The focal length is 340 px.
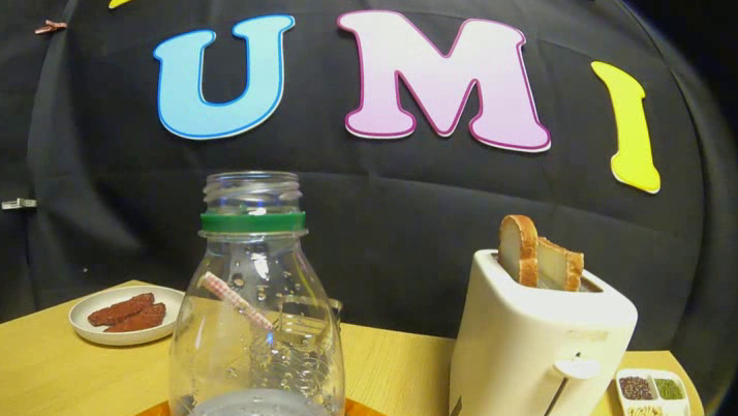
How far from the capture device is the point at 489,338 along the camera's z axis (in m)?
0.211

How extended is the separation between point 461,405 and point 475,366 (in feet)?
0.129

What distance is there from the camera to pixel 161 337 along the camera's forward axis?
1.230 ft

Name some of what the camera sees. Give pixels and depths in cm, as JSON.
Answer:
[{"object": "white plate", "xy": [124, 315], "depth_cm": 38.9}, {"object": "white toaster", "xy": [537, 354], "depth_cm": 17.8}, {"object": "bottle", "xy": [256, 369], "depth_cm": 7.8}]

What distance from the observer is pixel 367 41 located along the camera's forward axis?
539mm

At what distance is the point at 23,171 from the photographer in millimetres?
598

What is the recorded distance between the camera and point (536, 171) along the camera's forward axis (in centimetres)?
50.9

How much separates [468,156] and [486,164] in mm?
31

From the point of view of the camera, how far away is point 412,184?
538 mm

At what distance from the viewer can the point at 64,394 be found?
19.1cm

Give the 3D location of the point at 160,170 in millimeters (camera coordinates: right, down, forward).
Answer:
(-425, -109, 614)

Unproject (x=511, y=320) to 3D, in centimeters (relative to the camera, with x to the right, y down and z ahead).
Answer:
(9.6, 7.4, 19.4)

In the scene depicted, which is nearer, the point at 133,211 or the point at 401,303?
the point at 401,303

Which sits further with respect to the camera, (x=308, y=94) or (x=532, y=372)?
(x=308, y=94)

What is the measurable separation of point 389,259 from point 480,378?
0.348m

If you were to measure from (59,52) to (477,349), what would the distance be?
1.314 metres

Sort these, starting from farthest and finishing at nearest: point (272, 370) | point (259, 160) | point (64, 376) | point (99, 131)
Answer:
point (99, 131), point (259, 160), point (64, 376), point (272, 370)

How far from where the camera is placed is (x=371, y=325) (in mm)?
556
